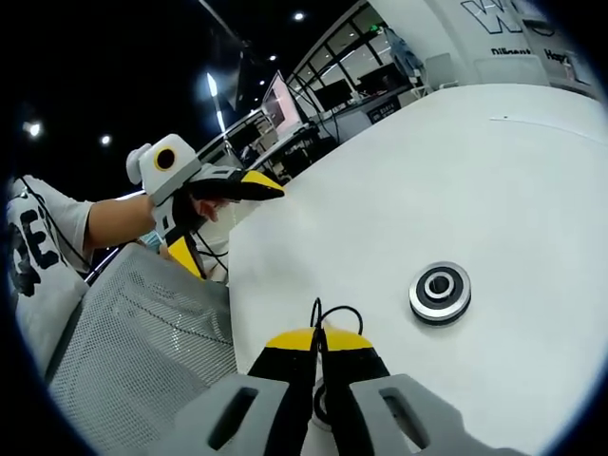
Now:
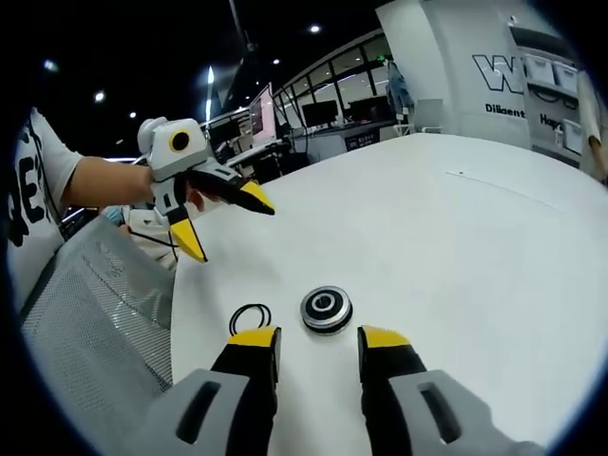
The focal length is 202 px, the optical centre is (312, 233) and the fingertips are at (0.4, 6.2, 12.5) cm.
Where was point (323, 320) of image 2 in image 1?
[441, 309]
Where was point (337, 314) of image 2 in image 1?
[459, 300]
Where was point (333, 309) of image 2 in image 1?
[453, 293]
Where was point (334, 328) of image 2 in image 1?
[454, 318]
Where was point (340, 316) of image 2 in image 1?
[463, 302]
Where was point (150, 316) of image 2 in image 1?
[212, 337]
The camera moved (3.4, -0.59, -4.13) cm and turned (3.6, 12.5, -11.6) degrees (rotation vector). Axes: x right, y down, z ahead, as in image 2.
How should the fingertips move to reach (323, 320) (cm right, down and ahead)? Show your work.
Match in image 1: (441, 309)
Lens distortion: too large to triangulate
Estimated depth: about 14.4 cm
Right of the camera: about 0.9 cm
Down from the camera: about 6.7 cm
Offset = (right, down, depth) - fingertips = (0.9, 6.7, 14.4) - (0.4, 6.2, 12.5) = (0.5, 0.5, 1.9) cm
Between the fingers? no
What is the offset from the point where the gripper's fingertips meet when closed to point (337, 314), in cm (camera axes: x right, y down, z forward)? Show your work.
Match in image 1: (459, 300)
Lens distortion: too large to triangulate
Estimated depth: about 14.5 cm
Right of the camera: about 1.9 cm
Down from the camera: about 6.3 cm
Offset = (right, down, depth) - fingertips = (1.9, 6.3, 14.5) - (0.4, 6.2, 12.5) = (1.5, 0.1, 2.0) cm
Between the fingers? no
